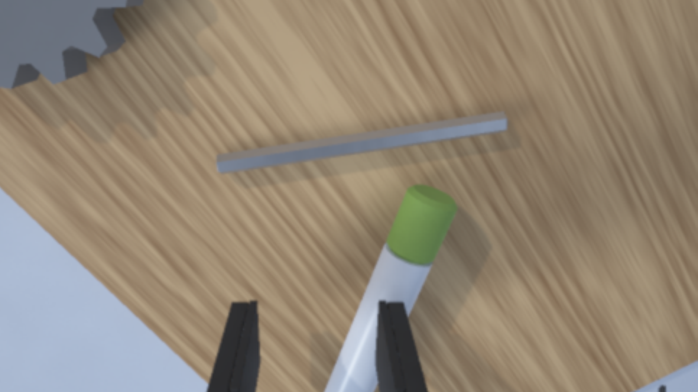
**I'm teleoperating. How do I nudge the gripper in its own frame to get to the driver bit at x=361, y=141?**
0.9 cm right, 3.8 cm up, 0.8 cm forward

